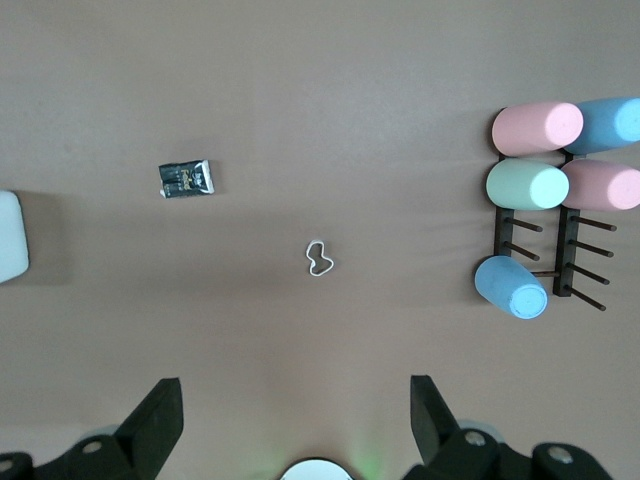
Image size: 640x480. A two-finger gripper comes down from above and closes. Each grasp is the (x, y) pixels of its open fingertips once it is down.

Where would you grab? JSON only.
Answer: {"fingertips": [[185, 156], [192, 202]]}

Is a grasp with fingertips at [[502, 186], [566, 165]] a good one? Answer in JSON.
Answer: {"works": true}

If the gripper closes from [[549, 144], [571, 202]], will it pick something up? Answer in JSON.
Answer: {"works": false, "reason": "slips"}

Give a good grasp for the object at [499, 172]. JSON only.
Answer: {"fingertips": [[517, 213], [554, 159]]}

